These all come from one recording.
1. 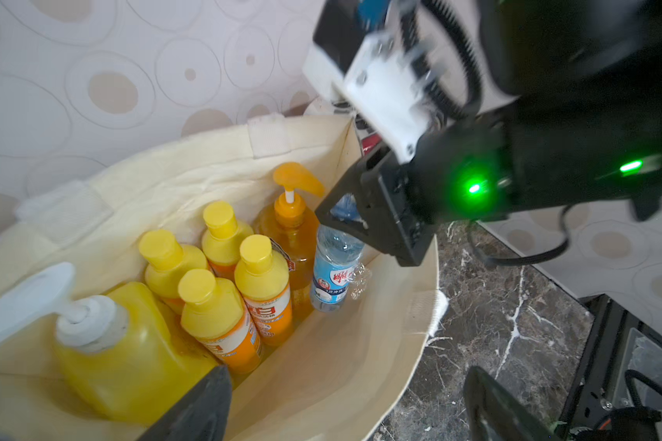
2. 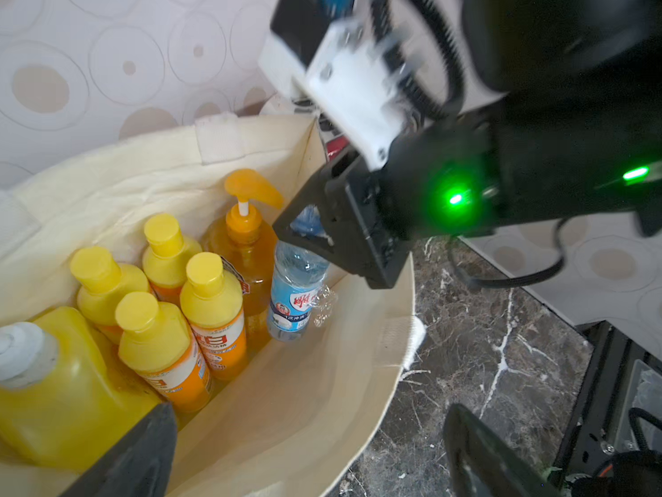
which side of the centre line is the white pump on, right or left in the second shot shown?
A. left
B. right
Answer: A.
